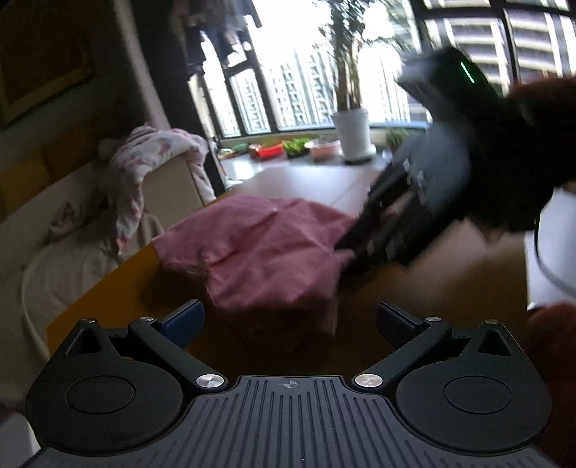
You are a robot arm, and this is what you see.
Query: Estimate the true distance between the spot at (247,302) and the white pot seen at (352,133). Use inches.
Result: about 78.8 in
Query: If I'm looking through this camera, how far away is the white pot seen at (352,133), in inches?
Result: about 76.0 in
Query: Depth to the flowery blanket seen at (150,162), please. Use inches.
Result: about 31.3 in
Query: Which has the lower depth value, the spot at (299,102) or the spot at (373,221)?
Result: the spot at (373,221)
Query: the depth at the spot at (247,302), in inches?
Result: about 8.0 in
